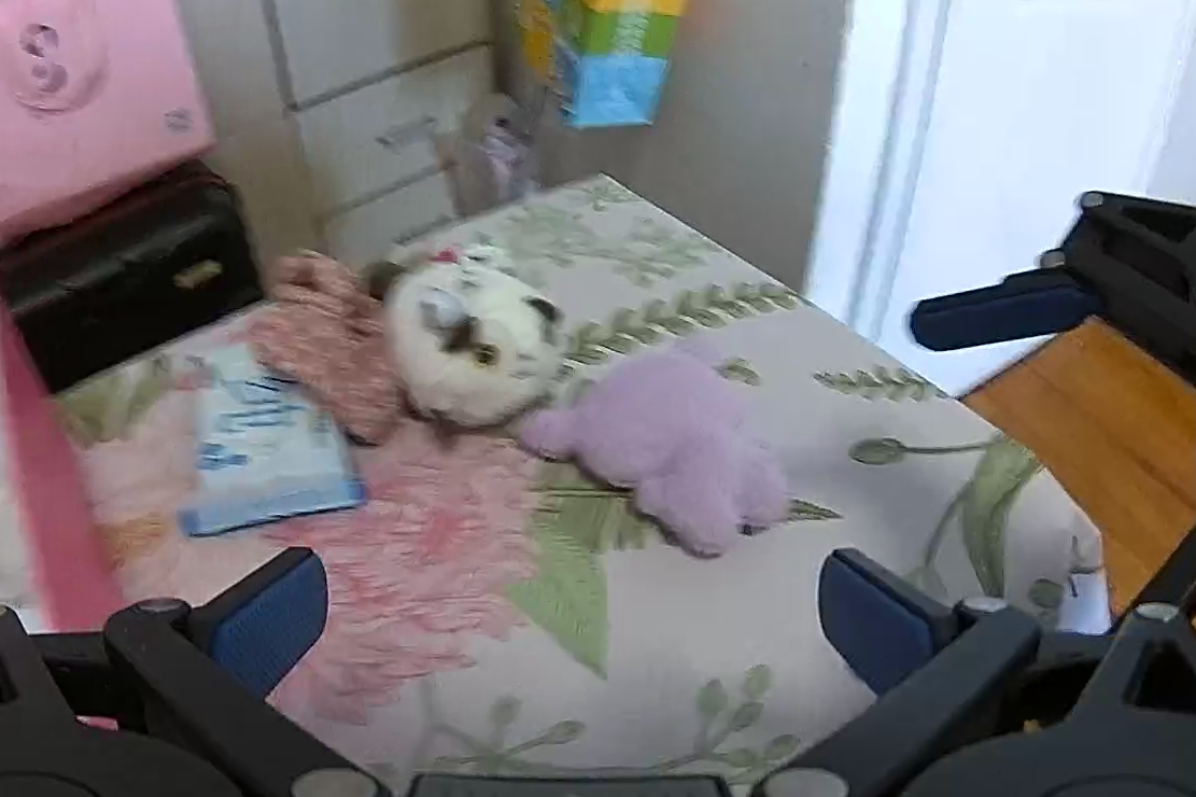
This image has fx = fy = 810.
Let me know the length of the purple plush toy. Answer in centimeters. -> 10.1 cm
